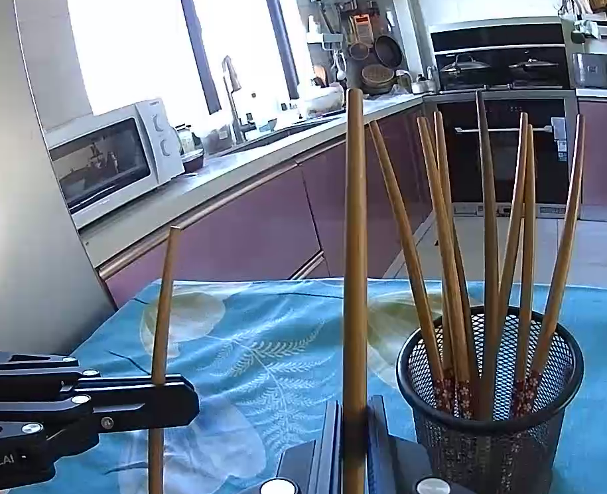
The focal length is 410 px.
- please estimate depth for the microwave @ (109,162)
Answer in m. Leave out the unit.
= 0.928
- Estimate depth: the point at (353,47). Answer in m. Leave out the unit.
= 2.586
- For the point at (410,344) and the point at (40,234), which is farther from the camera?
= point at (40,234)
- Is the point at (188,491) less than 0.1 meters away from where the picture was taken? (Y/N)
= N.
- The point at (184,350) — depth, in m? Leave out the unit.
= 0.428
- Work out how far the point at (61,133) is from the camera's viewpoint. Answer in m. Leave out the unit.
= 0.803
- From the camera, how far is the point at (250,212), in m? Leave out the unit.
= 1.070
